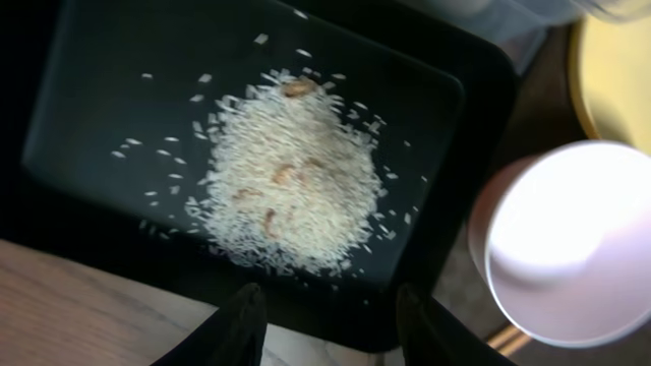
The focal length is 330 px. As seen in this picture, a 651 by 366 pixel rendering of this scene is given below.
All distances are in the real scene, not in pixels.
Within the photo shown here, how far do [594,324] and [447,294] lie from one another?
8.7cm

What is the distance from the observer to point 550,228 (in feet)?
0.755

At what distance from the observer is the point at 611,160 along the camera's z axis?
0.622ft

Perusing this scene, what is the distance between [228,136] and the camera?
20.8 centimetres

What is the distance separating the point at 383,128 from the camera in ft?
0.704

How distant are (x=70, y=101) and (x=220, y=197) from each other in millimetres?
107

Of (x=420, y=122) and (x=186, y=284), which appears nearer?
(x=186, y=284)

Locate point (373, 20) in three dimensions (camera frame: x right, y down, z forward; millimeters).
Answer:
(26, -94, 190)

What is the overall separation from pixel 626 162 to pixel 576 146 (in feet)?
0.136

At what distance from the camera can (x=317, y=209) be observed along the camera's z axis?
0.212 metres

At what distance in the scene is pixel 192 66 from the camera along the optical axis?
201 mm

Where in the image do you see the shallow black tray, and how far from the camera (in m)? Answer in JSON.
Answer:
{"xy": [103, 81], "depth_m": 0.199}

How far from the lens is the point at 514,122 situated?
21.9 centimetres

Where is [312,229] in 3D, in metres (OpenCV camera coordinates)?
(-0.010, 0.030, 0.216)

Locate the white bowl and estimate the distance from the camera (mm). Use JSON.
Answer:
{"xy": [570, 244], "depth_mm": 231}

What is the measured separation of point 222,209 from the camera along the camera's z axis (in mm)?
214

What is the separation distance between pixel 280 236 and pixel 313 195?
0.119ft

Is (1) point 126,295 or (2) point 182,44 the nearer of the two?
(2) point 182,44
